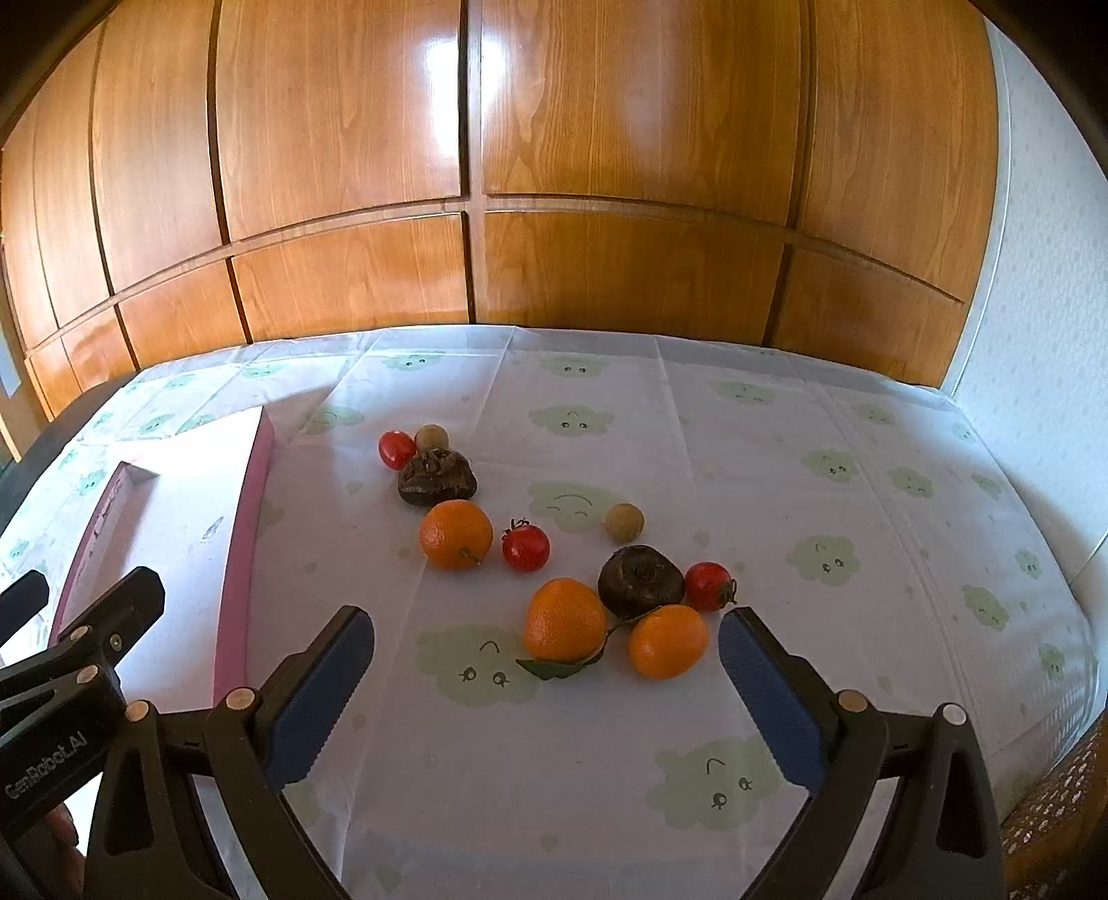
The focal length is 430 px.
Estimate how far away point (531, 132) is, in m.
0.344
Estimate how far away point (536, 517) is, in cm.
27.0
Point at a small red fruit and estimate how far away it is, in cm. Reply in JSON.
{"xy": [398, 448], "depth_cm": 28.8}
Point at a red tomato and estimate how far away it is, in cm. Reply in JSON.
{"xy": [525, 545], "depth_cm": 22.8}
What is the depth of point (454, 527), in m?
0.220
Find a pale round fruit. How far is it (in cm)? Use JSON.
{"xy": [624, 520], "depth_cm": 24.7}
